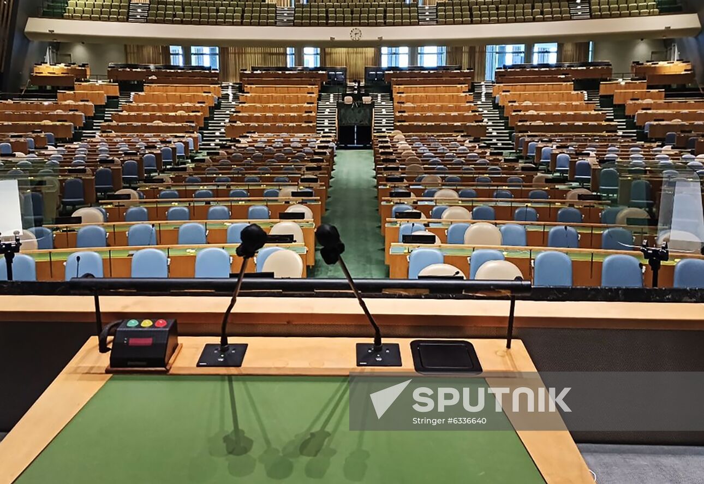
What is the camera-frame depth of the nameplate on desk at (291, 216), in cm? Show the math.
Edge pixels: (278, 215), (305, 216)
Physical size parallel to the image plane ≈ 27.9 cm
Size in the image = √((305 - 278)² + (216 - 215)²) = 27 px
Focal length ≈ 570 px
Distance = focal length · physical size / size in the image = 570 · 27.9 / 27 = 589.0 cm
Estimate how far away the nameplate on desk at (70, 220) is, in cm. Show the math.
Edge pixels: (55, 221), (81, 220)
Physical size parallel to the image plane ≈ 26.3 cm
Size in the image = √((81 - 55)² + (221 - 220)²) = 26 px
Distance = focal length · physical size / size in the image = 570 · 26.3 / 26 = 576.6 cm
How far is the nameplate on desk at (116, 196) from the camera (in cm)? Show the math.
Edge pixels: (106, 196), (130, 196)
Physical size parallel to the image plane ≈ 30.6 cm
Size in the image = 130 - 106 = 24 px
Distance = focal length · physical size / size in the image = 570 · 30.6 / 24 = 726.8 cm
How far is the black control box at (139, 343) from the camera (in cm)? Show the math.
Edge pixels: (111, 343), (178, 343)
Physical size parallel to the image plane ≈ 18.8 cm
Size in the image = 178 - 111 = 67 px
Distance = focal length · physical size / size in the image = 570 · 18.8 / 67 = 159.9 cm
